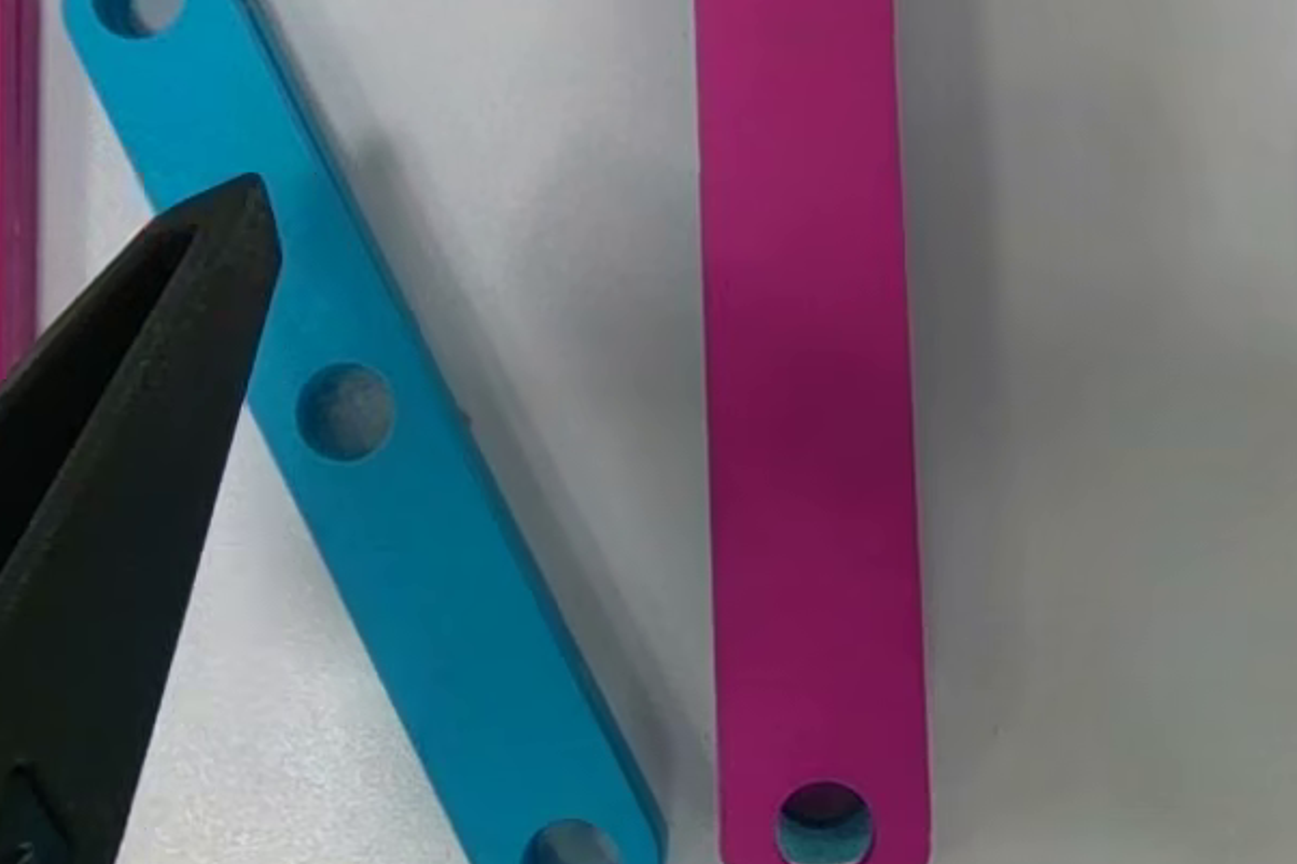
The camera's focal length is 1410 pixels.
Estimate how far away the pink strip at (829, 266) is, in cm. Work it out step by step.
Physical size ≈ 2.0 cm
Endpoints: (704, 270), (906, 264)
Size in pixels = sqrt((906 - 704)^2 + (270 - 264)^2) = 202 px
Depth = focal length * physical size / size in pixels = 1410 * 2.0 / 202 = 14.0 cm
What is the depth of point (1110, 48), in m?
0.15
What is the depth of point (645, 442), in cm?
14.7
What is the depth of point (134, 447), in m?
0.10
